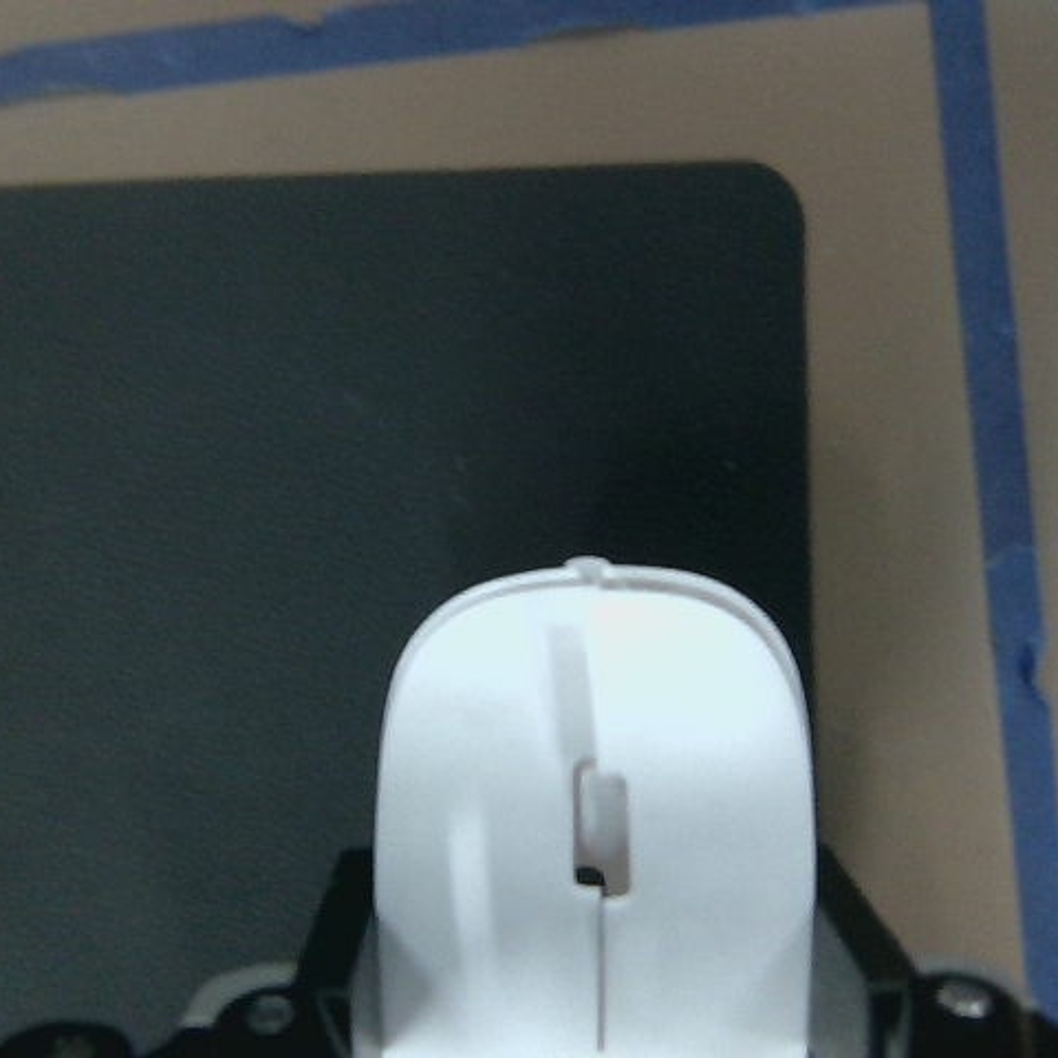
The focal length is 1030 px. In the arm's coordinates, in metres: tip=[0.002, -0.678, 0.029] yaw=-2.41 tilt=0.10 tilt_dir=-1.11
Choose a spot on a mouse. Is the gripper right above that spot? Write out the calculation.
Mouse: at (594, 816)
Going straight down, the gripper lands at: (582, 898)
Gap right in the image ≈ -0.001 m
Gap up in the image ≈ 0.023 m
Image right, in the arm's axes = (cos(yaw), sin(yaw)) = (cos(-2.41), sin(-2.41)) = (-0.744, -0.668)
Image up, in the arm's axes = (-sin(yaw), cos(yaw)) = (0.668, -0.744)
Move = gap right · image right + gap up · image up = -0.001 · (-0.744, -0.668) + 0.023 · (0.668, -0.744) = (0.016, -0.016) m
Target = tip + move = (0.002, -0.678) + (0.016, -0.016) = (0.018, -0.694) m
Distance to move = √(0.016² + (-0.016)²) = 0.023 m
Lined up (within 0.02 m)? 0.023 ≥ 0.02, so no
